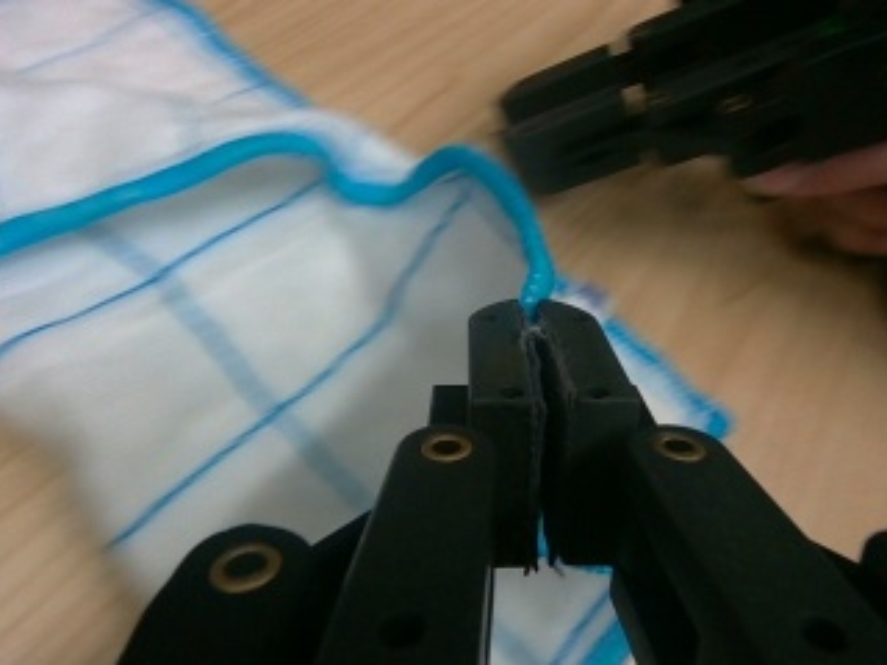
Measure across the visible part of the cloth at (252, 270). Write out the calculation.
Physical size ≈ 12.8 cm
Edge pixels: (64, 462), (381, 141)
Size in pixels = sqrt((381 - 64)^2 + (462 - 141)^2) = 451 px
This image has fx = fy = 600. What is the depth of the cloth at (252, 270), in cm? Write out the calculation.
Depth = focal length * physical size / size in pixels = 600 * 12.8 / 451 = 17.0 cm
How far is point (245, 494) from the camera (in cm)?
13.6
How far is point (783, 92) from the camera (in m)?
0.145
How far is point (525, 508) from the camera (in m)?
0.080
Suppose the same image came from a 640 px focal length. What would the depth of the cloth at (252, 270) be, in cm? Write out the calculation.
Depth = focal length * physical size / size in pixels = 640 * 12.8 / 451 = 18.2 cm
